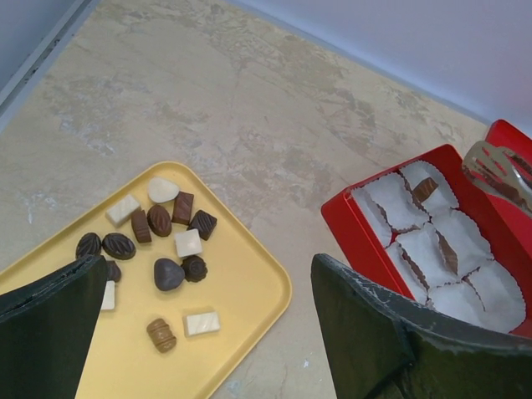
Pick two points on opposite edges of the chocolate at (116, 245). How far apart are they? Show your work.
True size ~ 3.6 cm
Edge pixels: (103, 238), (134, 254)
Size in pixels = sqrt((134 - 103)**2 + (254 - 238)**2) = 35 px
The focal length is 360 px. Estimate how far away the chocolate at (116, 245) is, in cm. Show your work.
Depth = focal length * true size / size in pixels = 360 * 3.6 / 35 = 37.0 cm
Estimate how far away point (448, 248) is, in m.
0.467
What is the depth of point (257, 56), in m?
0.545
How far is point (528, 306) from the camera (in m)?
0.467
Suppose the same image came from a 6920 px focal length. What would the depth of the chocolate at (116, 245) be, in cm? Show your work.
Depth = focal length * true size / size in pixels = 6920 * 3.6 / 35 = 711.8 cm
